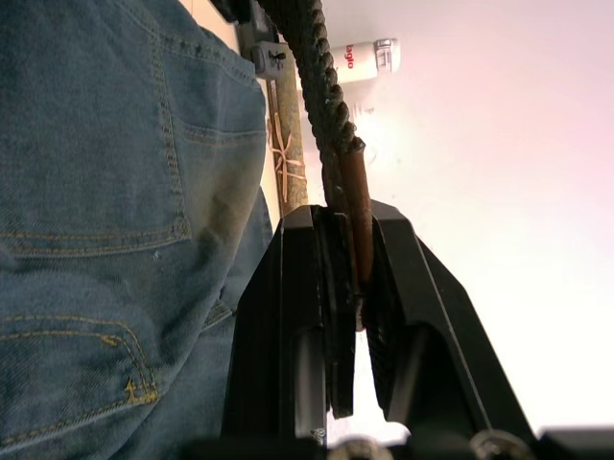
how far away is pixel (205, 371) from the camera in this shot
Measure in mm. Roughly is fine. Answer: 263
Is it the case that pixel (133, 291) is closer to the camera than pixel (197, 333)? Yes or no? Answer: Yes
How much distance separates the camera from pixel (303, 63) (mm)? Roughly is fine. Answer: 77
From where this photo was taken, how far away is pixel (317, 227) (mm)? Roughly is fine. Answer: 74
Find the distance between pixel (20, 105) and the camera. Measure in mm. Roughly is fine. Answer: 161
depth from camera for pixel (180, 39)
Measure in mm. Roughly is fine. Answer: 311
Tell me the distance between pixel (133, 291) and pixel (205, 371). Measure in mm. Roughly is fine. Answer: 91
